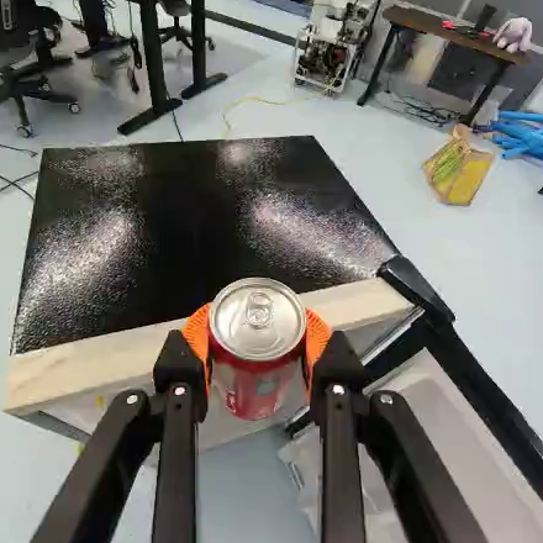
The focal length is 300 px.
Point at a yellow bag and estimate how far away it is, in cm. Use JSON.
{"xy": [458, 168], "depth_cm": 184.1}
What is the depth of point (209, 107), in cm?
223.5
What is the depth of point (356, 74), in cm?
298.4
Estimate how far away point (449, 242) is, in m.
1.70
